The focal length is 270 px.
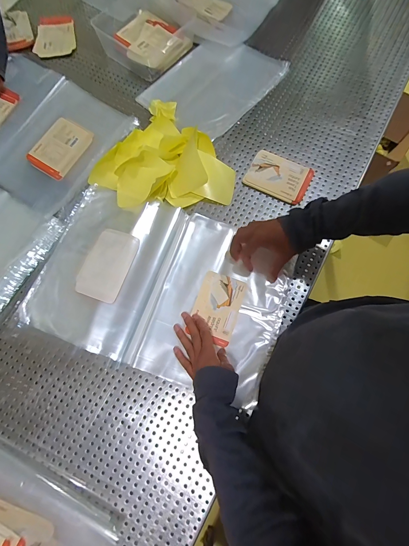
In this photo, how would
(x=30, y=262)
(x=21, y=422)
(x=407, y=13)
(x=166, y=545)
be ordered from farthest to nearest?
(x=407, y=13)
(x=30, y=262)
(x=21, y=422)
(x=166, y=545)

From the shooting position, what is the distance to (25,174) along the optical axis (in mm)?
591

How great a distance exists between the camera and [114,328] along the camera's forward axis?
479mm

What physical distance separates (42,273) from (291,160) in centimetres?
57.4

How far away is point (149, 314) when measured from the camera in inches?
19.55

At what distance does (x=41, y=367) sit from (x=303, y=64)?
2.960 ft

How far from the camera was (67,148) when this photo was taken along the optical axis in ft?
1.975

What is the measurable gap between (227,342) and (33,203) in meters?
0.508

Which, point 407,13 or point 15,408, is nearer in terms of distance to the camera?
point 15,408

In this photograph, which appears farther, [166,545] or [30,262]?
[30,262]

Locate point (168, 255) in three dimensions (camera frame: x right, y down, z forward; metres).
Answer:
(-0.070, -0.034, 0.522)

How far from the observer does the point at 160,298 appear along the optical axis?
1.659 ft

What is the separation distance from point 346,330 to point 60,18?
100.1cm

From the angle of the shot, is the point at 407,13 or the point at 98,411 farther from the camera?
the point at 407,13

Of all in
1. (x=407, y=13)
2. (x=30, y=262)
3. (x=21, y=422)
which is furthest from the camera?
(x=407, y=13)

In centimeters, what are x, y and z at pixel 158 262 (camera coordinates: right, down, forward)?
(-8.9, -2.1, 51.4)

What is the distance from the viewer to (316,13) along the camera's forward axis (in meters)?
0.727

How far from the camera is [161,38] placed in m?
0.650

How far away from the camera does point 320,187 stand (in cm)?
57.1

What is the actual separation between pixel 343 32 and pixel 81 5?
708 mm

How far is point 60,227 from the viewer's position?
1.840 feet

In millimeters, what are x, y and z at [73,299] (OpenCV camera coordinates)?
(-243, 50, 491)

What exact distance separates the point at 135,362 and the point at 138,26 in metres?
0.802
